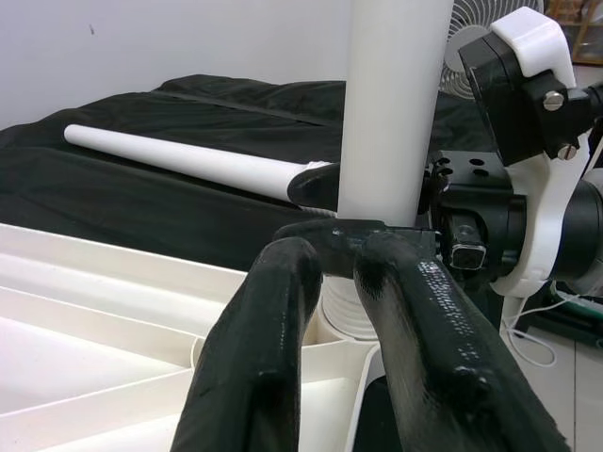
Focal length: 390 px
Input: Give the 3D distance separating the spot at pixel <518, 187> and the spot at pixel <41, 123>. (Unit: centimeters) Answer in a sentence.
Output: The direct distance between the spot at pixel <518, 187> and the spot at pixel <41, 123> works out to 57.6 cm.
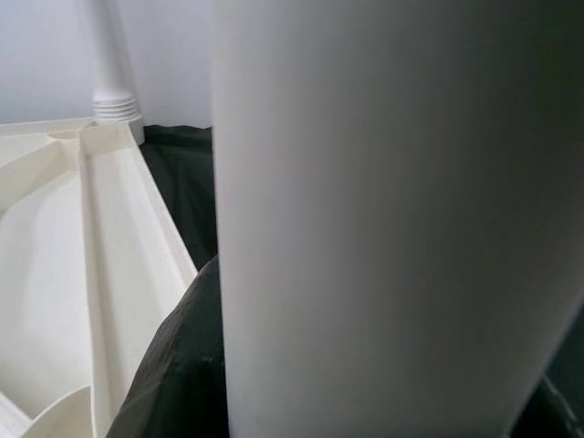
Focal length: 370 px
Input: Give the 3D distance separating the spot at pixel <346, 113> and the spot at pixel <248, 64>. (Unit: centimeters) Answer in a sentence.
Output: The direct distance between the spot at pixel <346, 113> and the spot at pixel <248, 64> works out to 1.5 cm.
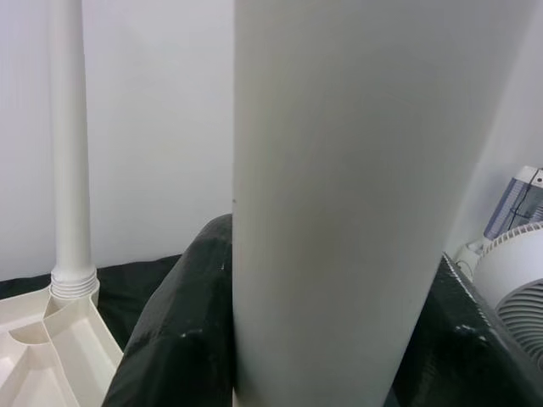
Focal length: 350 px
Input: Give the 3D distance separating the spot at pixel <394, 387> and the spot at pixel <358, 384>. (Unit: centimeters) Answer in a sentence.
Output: The direct distance between the spot at pixel <394, 387> and the spot at pixel <358, 384> works out to 1.0 cm.
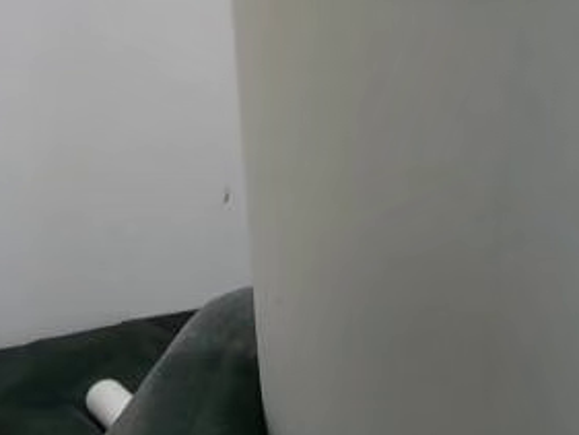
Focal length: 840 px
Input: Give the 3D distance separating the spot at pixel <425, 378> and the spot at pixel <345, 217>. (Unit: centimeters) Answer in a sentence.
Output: The direct distance between the spot at pixel <425, 378> and the spot at pixel <345, 217> works out to 1.2 cm.
